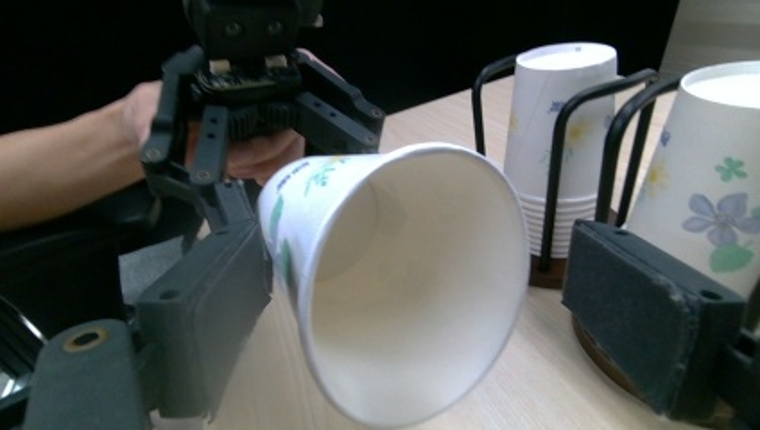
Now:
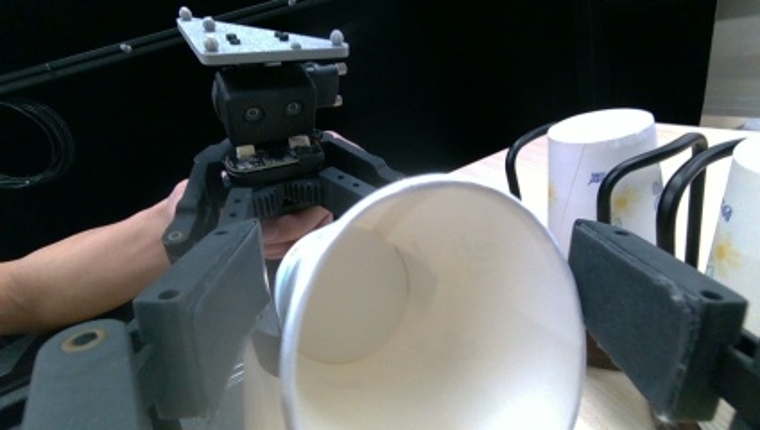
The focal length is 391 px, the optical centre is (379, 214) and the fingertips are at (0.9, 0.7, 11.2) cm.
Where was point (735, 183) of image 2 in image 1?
[677, 111]
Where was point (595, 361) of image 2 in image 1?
[532, 279]
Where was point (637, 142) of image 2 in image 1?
[598, 73]
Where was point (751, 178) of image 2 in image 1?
[695, 104]
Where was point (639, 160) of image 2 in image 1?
[597, 90]
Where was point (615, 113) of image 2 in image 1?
[582, 46]
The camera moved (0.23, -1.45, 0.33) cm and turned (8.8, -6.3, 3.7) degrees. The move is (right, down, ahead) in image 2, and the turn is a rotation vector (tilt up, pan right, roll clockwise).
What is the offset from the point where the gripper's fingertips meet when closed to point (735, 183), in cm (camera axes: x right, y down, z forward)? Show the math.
Match in image 1: (677, 111)
Lens distortion: small
Corrected for the turn = (677, 111) rotated by (-8.8, 6.3, -3.7) degrees = (733, 145)
Shift in y = 145 - 183 = -38 px
Pixels from centre = 145 - 214 = -69 px
Depth = (focal length * move down - pixels from centre * move ahead) / shift = (391 * (-1.45) - (-69) * 0.33) / (-38) = (-566.95 - (-22.77)) / (-38) = -544.18 / (-38) = 14.3 cm
Right of the camera ~ 13.2 cm
Down from the camera ~ -1.1 cm
From the fingertips = (right, down, depth) - fingertips = (13.2, -1.1, 14.3) - (0.9, 0.7, 11.2) = (12.3, -1.8, 3.1) cm
If I closed now, would that point be between the fingertips? no
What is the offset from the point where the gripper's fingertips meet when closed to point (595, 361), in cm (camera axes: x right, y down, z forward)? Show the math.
Match in image 1: (532, 279)
Lens distortion: small
Corrected for the turn = (532, 279) rotated by (-8.8, 6.3, -3.7) degrees = (597, 336)
Shift in y = 336 - 361 = -25 px
Pixels from centre = 336 - 214 = 122 px
Depth = (focal length * move down - pixels from centre * move ahead) / shift = (391 * (-1.45) - 122 * 0.33) / (-25) = (-566.95 - 40.26) / (-25) = -607.21 / (-25) = 24.3 cm
Right of the camera ~ 13.6 cm
Down from the camera ~ 9.2 cm
From the fingertips = (right, down, depth) - fingertips = (13.6, 9.2, 24.3) - (0.9, 0.7, 11.2) = (12.7, 8.5, 13.1) cm
If I closed now, would that point be between the fingertips? no
